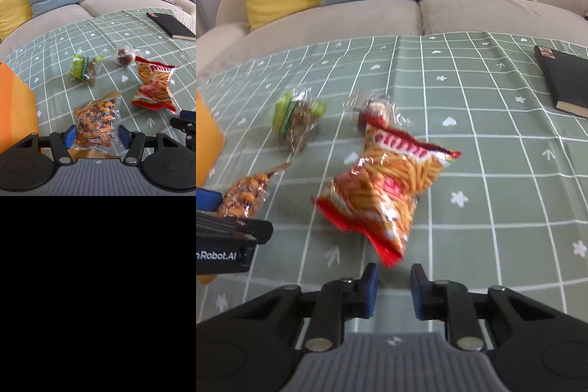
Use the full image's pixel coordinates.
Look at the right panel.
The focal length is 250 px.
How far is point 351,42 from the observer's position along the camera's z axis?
444 millimetres

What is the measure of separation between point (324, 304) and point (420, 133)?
20.2 cm

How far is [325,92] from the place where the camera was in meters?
0.322

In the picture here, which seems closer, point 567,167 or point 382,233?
point 382,233

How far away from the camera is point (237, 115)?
33.5cm

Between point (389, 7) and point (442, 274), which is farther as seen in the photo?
point (389, 7)

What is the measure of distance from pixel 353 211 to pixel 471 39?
1.360 ft

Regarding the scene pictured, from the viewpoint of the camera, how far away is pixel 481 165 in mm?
214

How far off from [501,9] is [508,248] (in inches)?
26.27

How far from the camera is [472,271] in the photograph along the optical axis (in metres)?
0.162

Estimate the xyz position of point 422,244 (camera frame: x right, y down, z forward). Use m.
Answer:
(0.021, 0.033, 0.178)

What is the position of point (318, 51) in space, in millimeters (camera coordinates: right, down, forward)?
(-144, -285, 439)

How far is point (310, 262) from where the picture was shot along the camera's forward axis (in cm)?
17.9

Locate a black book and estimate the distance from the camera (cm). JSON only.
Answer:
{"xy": [585, 87], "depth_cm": 26.5}

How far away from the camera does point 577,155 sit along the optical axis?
0.683 ft

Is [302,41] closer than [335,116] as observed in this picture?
No

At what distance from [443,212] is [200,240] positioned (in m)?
0.159

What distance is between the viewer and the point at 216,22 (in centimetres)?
83.7
